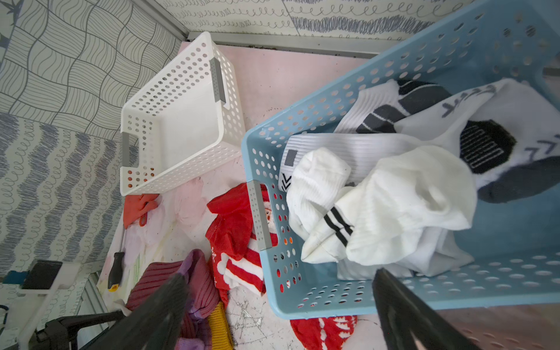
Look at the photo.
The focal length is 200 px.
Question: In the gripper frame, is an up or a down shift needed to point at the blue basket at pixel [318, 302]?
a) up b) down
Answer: b

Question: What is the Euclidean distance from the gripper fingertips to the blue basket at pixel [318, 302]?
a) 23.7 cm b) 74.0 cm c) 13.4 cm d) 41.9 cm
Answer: c

